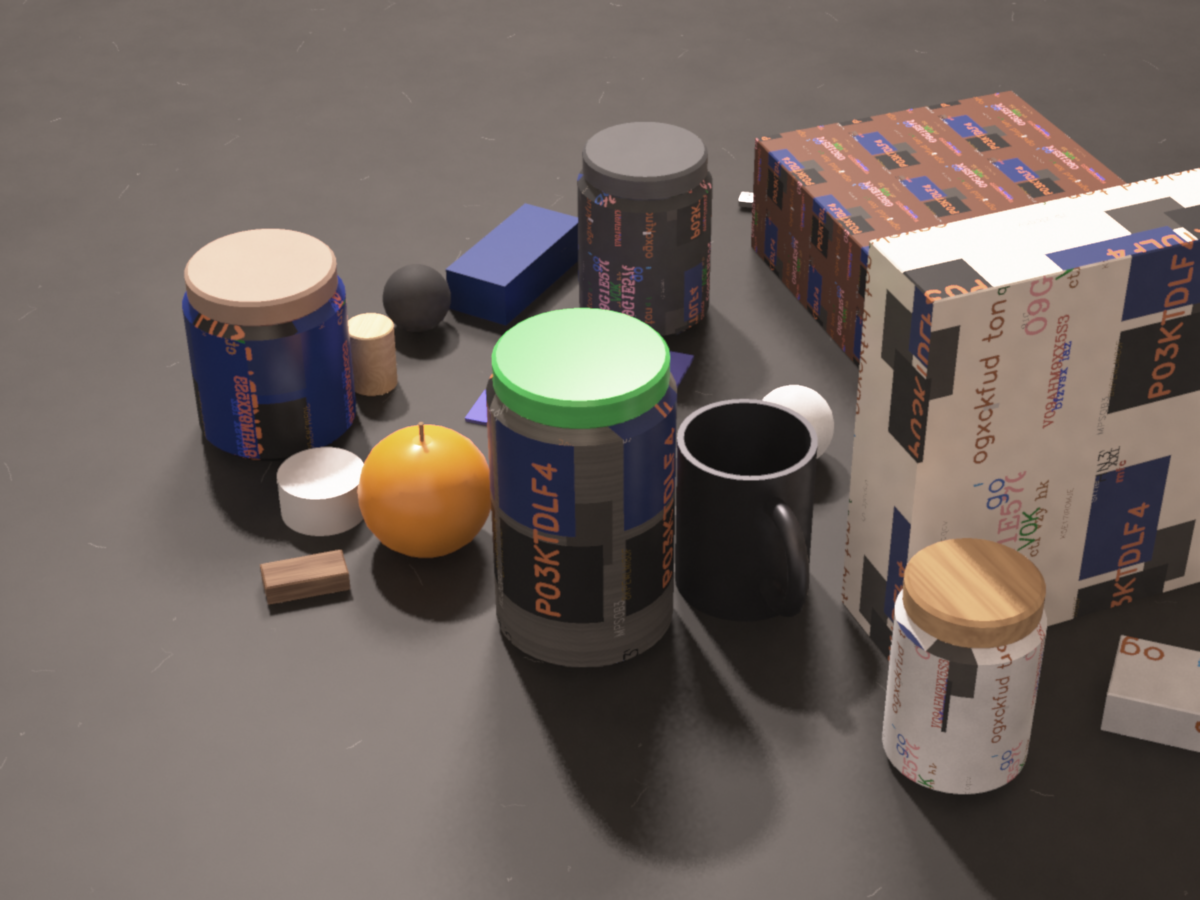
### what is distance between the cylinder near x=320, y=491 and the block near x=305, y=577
About 5.5 centimetres.

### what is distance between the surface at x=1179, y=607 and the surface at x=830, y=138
About 38.5 centimetres.

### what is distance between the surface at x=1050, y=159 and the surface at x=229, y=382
About 50.1 centimetres.

